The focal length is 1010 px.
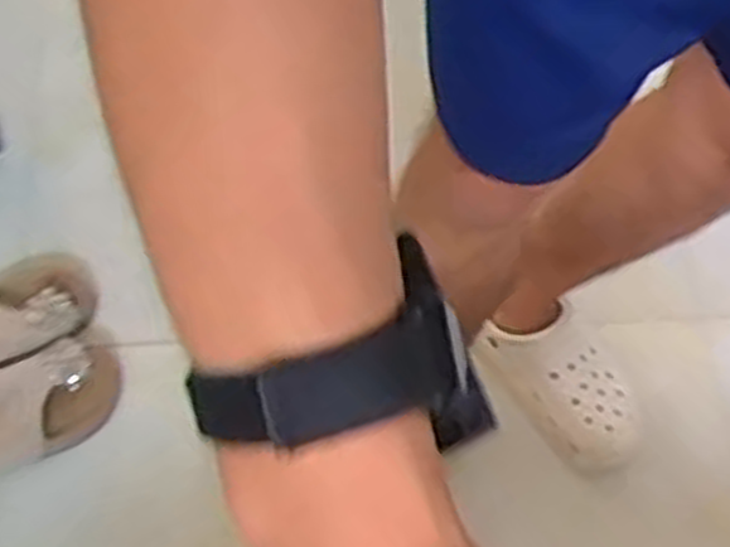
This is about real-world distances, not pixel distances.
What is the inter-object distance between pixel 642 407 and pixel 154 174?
0.996 m

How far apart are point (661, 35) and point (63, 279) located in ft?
2.943

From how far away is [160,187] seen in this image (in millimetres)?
247

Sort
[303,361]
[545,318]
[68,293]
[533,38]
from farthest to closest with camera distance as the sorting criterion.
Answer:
[68,293] → [545,318] → [533,38] → [303,361]

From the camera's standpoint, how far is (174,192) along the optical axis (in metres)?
0.248

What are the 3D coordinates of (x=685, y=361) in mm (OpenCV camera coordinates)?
(369, 101, 1183)

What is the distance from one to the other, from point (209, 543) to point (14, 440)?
27.4cm

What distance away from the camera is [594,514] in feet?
3.661

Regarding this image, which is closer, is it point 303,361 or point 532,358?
point 303,361

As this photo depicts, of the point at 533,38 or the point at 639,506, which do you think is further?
the point at 639,506

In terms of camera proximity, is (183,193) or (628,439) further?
(628,439)

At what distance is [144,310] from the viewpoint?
1.255 m

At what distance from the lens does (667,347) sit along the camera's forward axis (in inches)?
46.60

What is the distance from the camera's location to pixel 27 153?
1423 millimetres

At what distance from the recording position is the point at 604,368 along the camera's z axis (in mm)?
1145

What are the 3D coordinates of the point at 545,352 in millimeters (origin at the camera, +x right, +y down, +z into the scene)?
(197, 86, 1118)

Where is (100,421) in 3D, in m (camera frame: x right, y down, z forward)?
(-0.313, 0.175, 1.195)

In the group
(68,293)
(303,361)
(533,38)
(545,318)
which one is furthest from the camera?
(68,293)

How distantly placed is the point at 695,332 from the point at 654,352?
0.188ft

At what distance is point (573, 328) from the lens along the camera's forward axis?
3.678ft

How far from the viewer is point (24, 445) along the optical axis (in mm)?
1179

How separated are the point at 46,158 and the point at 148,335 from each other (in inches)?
14.35

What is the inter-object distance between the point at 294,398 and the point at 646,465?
97.5 centimetres
